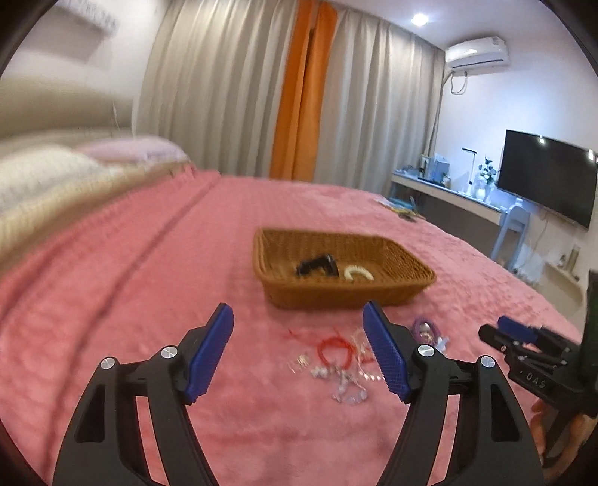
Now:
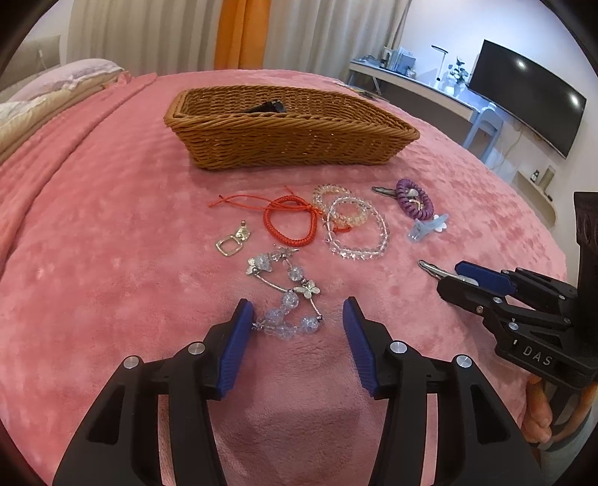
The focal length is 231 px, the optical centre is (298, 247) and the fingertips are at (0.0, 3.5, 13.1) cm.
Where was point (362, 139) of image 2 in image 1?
[391, 291]
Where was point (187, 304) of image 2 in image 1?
[268, 397]
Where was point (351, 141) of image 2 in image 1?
[382, 292]
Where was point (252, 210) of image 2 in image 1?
[310, 344]
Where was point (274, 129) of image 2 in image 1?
[329, 291]
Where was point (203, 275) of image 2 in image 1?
[278, 381]
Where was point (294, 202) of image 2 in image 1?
[338, 341]
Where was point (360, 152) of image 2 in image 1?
[389, 297]
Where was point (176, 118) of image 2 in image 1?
[262, 272]
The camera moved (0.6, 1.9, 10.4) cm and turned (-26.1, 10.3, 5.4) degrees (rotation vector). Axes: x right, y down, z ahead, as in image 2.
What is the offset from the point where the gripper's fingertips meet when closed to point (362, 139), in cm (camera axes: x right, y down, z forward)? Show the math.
Match in image 1: (391, 291)
Lens distortion: too large to triangulate
Depth ~ 21.7 cm
Right of the camera ~ 6.7 cm
Down from the camera ~ -11.3 cm
From the fingertips = (right, down, depth) - fingertips = (6.7, -11.3, 21.7) - (0.0, 3.5, 13.1) = (6.7, -14.8, 8.6) cm
Would the fingertips close on that exact spot? no
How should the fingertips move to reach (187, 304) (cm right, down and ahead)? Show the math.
Match in image 1: (268, 397)
Lens distortion: too large to triangulate
Depth ~ 11.2 cm
Right of the camera ~ -6.0 cm
Down from the camera ~ 3.1 cm
From the fingertips = (right, down, depth) - fingertips = (-6.0, 3.1, 11.2) - (0.0, 3.5, 13.1) = (-6.0, -0.4, -1.9) cm
Would the fingertips close on that exact spot? no
